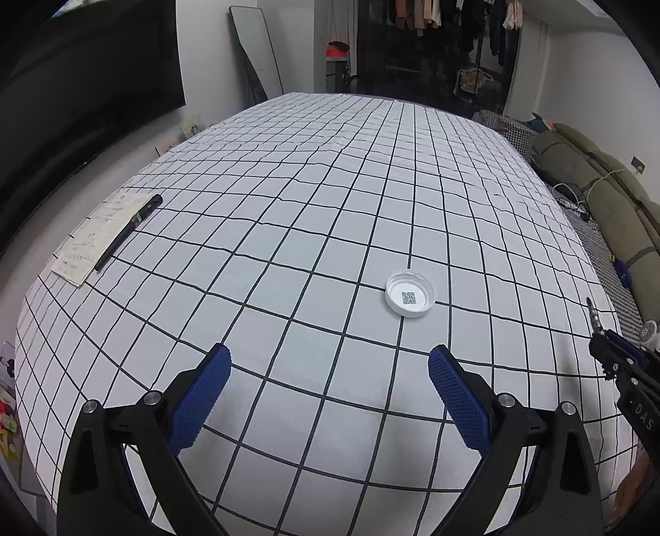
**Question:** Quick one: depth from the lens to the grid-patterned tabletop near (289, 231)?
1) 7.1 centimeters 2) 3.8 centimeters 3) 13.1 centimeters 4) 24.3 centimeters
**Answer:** 4)

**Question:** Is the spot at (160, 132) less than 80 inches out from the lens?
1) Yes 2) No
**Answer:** 1)

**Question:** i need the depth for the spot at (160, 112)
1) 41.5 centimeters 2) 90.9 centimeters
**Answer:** 2)

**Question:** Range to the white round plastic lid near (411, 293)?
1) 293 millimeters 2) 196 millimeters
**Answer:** 2)

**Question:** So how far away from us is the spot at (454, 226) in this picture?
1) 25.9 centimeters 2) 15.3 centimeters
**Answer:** 1)

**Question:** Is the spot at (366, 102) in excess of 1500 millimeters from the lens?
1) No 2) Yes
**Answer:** 1)

